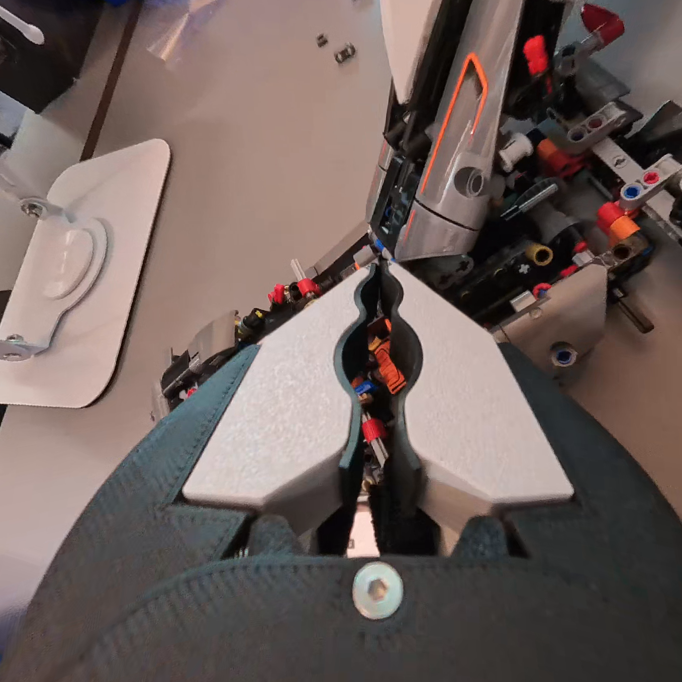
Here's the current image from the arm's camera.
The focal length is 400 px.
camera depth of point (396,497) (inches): 6
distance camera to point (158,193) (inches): 13
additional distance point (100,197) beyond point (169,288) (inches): 3
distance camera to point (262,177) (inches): 11
